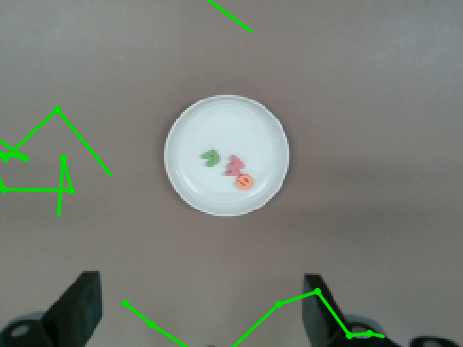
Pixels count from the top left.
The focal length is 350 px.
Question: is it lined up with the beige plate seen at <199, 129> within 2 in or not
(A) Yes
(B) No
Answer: (B)

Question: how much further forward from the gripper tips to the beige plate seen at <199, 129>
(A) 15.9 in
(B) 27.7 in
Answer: (A)

